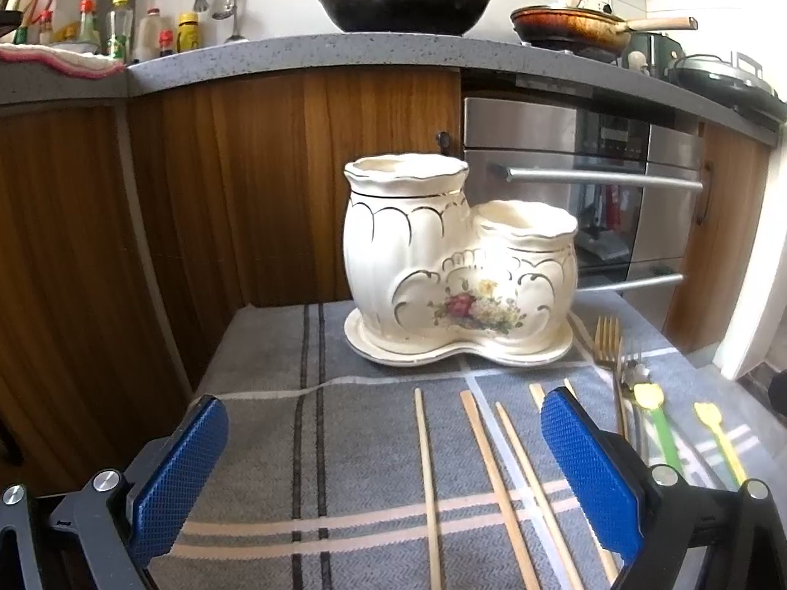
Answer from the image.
### will need to grip the white floral ceramic holder, how wide is it
Use cm.
16.4 centimetres

### How far is the steel oven from me, looking through this camera (cm)?
55.0 centimetres

### Judging from the image, how far is the gold fork at (607, 330) from the white floral ceramic holder at (446, 277) (cm)?
18.2 centimetres

